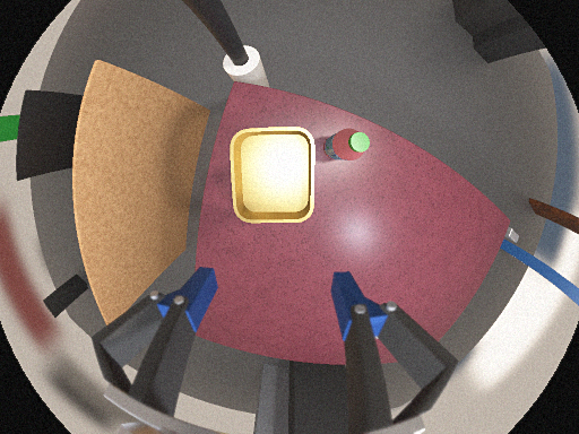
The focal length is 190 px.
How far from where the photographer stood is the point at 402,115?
0.91 metres

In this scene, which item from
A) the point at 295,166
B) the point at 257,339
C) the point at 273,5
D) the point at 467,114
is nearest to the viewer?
the point at 295,166

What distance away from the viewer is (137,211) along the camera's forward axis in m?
0.59

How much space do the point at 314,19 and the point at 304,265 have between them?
4.514 ft

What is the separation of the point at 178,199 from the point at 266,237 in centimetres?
71.6

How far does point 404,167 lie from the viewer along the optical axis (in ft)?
1.39

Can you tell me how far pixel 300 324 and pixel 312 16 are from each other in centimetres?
163.2

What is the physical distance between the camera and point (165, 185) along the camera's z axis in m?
0.76

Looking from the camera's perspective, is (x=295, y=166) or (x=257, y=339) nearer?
(x=295, y=166)

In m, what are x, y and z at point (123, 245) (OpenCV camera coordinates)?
(-0.637, 0.111, 0.536)

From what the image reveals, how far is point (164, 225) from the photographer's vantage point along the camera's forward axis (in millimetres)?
838

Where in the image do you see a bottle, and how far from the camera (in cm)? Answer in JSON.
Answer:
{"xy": [344, 146], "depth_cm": 28.4}

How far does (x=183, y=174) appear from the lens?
0.90 meters

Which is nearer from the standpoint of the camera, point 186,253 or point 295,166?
point 295,166

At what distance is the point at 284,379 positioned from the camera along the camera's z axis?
145.6 centimetres

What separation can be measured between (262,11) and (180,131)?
0.97 m

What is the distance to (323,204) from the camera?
1.495 ft

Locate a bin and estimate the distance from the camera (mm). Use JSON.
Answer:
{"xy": [261, 180], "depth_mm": 437}

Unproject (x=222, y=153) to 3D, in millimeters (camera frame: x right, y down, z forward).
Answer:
(-161, -153, 421)
